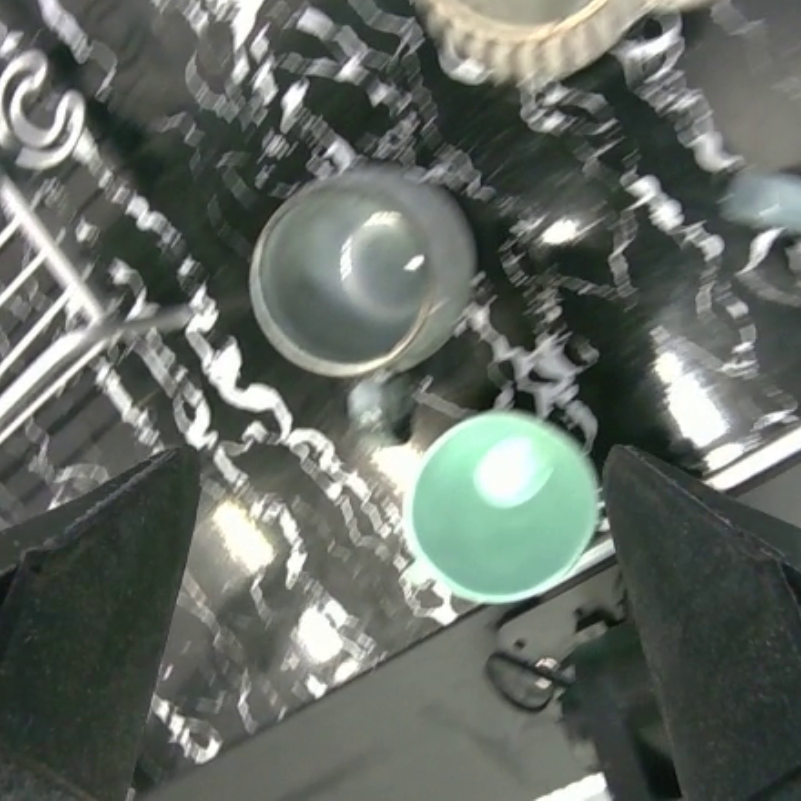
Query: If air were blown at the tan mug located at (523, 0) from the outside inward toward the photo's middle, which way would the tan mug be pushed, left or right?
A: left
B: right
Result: A
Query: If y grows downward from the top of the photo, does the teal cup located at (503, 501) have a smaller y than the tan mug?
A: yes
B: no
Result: B
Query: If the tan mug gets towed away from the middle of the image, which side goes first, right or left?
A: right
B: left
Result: A
